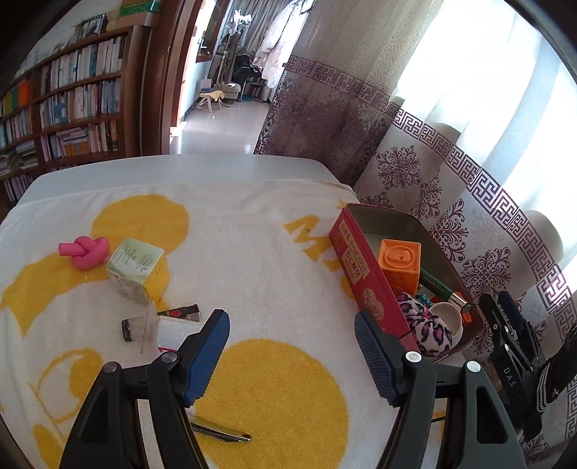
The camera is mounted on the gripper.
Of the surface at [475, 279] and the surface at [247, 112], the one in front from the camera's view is the surface at [475, 279].
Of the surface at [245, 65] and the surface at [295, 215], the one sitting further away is the surface at [245, 65].
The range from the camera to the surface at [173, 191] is 313 millimeters.
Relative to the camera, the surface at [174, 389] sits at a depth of 56 millimeters.
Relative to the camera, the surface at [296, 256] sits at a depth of 291 millimeters.
